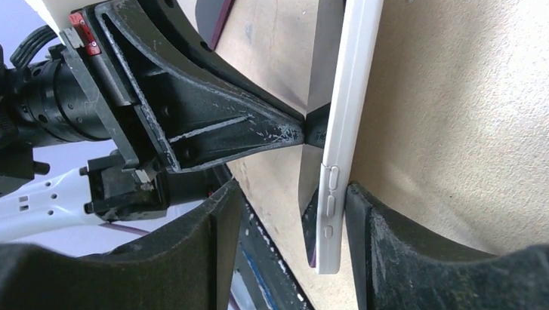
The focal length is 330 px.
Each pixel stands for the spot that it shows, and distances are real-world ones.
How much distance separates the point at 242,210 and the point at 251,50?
18.6 cm

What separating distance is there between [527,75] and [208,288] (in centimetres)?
11.9

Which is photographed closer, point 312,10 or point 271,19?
point 312,10

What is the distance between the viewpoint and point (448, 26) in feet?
0.404

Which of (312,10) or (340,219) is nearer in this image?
(340,219)

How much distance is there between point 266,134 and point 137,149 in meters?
0.075

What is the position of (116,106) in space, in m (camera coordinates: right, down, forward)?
(-0.086, -0.026, 0.184)

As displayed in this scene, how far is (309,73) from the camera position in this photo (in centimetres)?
21.9

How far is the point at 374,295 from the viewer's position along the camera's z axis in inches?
3.43

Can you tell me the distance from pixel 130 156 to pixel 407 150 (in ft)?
0.499

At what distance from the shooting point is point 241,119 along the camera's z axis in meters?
0.190

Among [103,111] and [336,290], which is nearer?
[103,111]

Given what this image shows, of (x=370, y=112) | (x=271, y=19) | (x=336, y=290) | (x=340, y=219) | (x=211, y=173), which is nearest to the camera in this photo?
(x=340, y=219)

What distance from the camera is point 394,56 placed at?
0.150m

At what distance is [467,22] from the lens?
116mm

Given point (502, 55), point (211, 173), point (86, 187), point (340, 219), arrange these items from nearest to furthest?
point (502, 55) → point (340, 219) → point (86, 187) → point (211, 173)

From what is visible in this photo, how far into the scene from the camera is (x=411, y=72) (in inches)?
5.62

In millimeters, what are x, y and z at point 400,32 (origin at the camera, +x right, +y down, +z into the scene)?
(57, -56, 145)

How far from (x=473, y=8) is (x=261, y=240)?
0.291 metres

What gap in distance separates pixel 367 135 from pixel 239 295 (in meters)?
0.341

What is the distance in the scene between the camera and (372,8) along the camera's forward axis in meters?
0.102

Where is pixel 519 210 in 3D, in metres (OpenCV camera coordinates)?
(0.087, 0.020, 0.110)

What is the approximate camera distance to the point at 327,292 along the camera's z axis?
24.5cm
